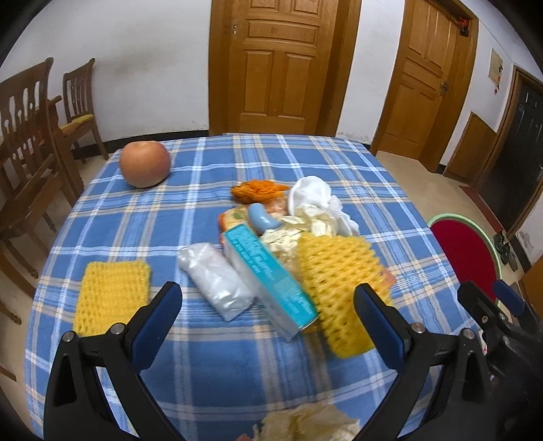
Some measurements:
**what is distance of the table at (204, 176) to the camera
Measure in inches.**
11.2 in.

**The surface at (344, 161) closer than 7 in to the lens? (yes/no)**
No.

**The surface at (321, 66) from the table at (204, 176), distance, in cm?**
161.0 cm.

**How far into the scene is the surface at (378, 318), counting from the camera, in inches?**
3.0 in.

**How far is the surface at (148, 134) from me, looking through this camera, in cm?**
136.6 cm.

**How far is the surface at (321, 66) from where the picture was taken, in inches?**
49.6 in.

